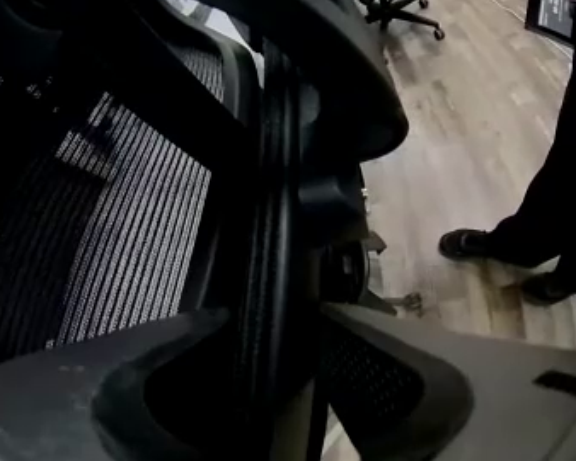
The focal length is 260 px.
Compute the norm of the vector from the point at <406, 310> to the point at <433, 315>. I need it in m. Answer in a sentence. Measured point to point, the point at <406, 310> and the point at <433, 315> are 0.104m apart.
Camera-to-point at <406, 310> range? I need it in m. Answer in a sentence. In this image, the depth of the point at <406, 310> is roughly 0.963m.
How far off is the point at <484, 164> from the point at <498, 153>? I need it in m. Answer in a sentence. A string stretched from the point at <498, 153> to the point at <484, 164> would measure 0.079m.
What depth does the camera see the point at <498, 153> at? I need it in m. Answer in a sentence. The z-distance from the camera to the point at <498, 153> is 0.884m.
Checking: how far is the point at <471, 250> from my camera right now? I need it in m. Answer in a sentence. Along the camera's viewing axis, the point at <471, 250> is 0.843m out.
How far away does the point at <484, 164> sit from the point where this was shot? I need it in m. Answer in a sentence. The picture puts the point at <484, 164> at a depth of 0.911m.
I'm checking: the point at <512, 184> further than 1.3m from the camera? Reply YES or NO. NO
